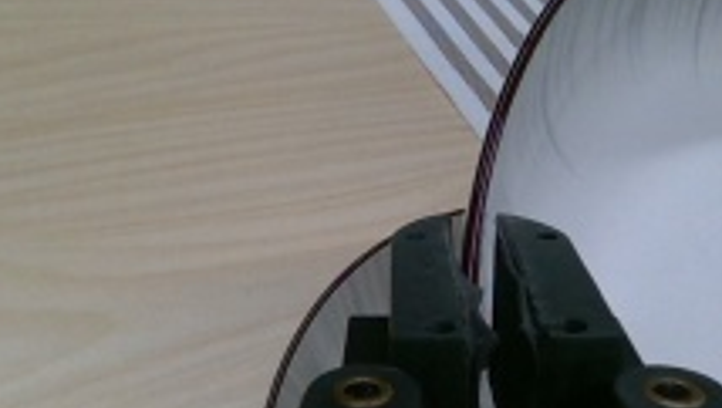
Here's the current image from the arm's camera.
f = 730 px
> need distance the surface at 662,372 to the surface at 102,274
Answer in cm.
17.9
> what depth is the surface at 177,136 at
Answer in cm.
26.5
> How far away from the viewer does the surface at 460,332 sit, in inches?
3.1
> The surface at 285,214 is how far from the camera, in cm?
25.0
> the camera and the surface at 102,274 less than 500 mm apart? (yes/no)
yes
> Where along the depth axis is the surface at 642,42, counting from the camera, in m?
0.145
